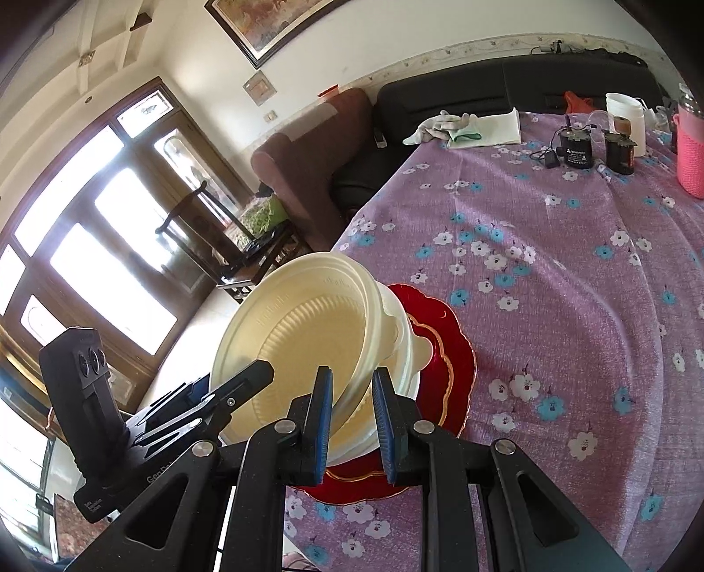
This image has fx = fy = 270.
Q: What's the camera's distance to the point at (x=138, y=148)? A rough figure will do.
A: 189 centimeters
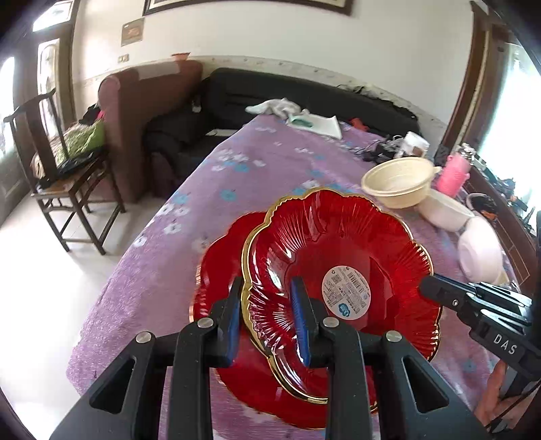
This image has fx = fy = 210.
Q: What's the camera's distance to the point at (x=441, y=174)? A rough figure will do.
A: 48 centimeters
